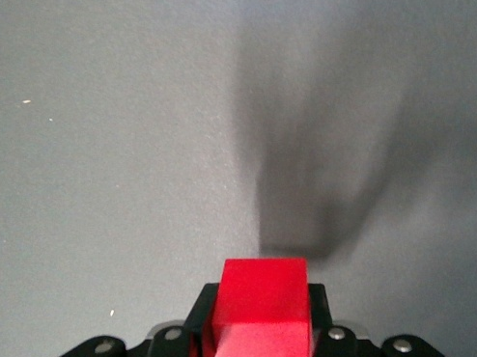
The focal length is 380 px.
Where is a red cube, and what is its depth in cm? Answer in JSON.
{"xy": [260, 318], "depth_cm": 13.0}
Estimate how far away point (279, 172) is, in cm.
17.0
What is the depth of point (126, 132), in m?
0.172
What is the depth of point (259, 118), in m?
0.161
